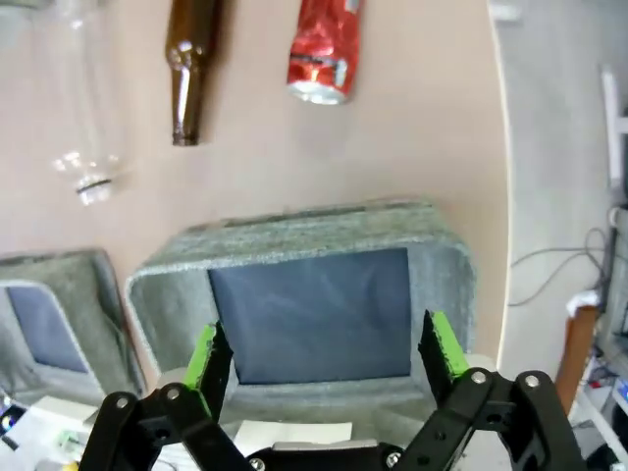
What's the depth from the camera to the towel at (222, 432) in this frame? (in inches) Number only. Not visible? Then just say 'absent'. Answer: absent
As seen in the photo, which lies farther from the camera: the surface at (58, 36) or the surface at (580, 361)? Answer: surface at (580, 361)
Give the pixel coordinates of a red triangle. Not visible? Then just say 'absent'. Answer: absent
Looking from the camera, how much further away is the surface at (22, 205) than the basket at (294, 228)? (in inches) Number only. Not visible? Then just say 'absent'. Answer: 3.0
